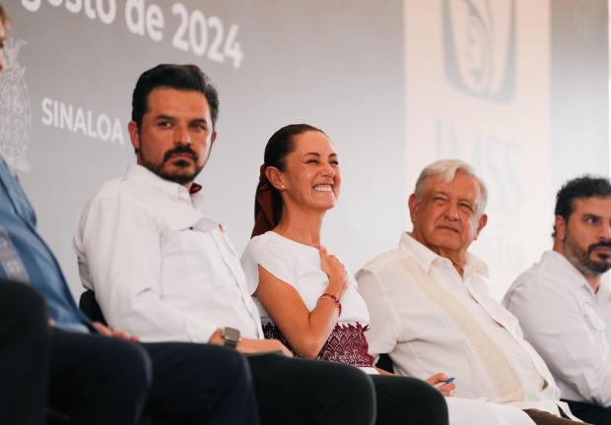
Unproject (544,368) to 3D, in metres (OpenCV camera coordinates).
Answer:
(0.82, 0.54, 7.84)

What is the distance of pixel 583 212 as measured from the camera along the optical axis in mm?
9547

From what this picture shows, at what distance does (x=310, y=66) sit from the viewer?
32.0 feet

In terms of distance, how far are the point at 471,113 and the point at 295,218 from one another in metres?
4.92

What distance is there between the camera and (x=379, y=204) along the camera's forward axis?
409 inches

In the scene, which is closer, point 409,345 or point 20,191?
point 20,191

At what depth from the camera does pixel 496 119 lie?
39.9ft

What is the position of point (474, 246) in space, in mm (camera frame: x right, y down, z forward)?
(862, 173, 11602)

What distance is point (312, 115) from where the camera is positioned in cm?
968

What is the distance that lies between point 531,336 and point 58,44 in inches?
92.7

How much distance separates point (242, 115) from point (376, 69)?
170 cm

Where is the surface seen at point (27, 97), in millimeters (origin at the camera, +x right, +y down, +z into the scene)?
(-854, -352, 6980)

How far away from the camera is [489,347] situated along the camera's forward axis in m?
7.52

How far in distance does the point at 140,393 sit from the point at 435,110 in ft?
24.2

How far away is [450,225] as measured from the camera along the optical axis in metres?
8.12

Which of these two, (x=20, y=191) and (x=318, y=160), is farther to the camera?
(x=318, y=160)

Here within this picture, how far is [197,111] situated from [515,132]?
6.74 metres

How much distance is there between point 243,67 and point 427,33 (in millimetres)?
2490

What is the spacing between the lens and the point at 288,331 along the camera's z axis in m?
6.27

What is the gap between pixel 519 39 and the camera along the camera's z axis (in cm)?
1276

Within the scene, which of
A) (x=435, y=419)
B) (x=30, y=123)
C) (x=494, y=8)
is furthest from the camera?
(x=494, y=8)

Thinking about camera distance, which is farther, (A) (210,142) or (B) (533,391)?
(B) (533,391)

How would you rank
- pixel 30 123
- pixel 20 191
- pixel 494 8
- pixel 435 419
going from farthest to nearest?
pixel 494 8 > pixel 30 123 > pixel 435 419 > pixel 20 191
